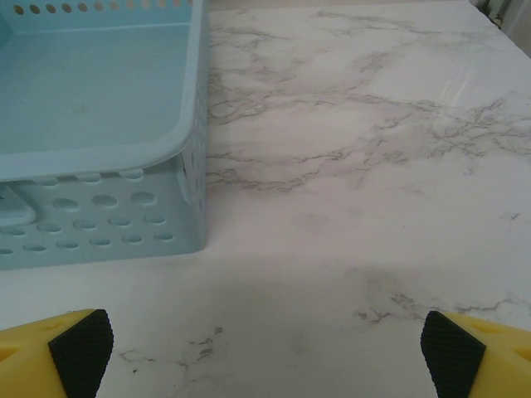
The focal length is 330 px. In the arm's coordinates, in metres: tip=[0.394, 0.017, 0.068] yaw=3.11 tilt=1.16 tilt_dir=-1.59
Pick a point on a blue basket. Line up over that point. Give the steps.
Blue basket: pixel (104, 79)
Going straight down, the gripper lands at: (270, 373)
Error right in the picture ~ -0.135 m
Error up in the picture ~ 0.213 m
Picture right, in the arm's axes = (cos(yaw), sin(yaw)) = (cos(3.11), sin(3.11)) = (-1.000, 0.032)
Picture up, in the arm's axes = (-sin(yaw), cos(yaw)) = (-0.032, -1.000)
Move = error right * picture right + error up * picture up = -0.135 * (-1.000, 0.032) + 0.213 * (-0.032, -1.000) = (0.128, -0.217) m
Goal = tip + move = (0.394, 0.017) + (0.128, -0.217) = (0.522, -0.200) m
Length of the move = sqrt(0.128**2 + (-0.217)**2) = 0.252 m
Lined up to begin with (within 0.02 m)? 0.252 >= 0.02, so no
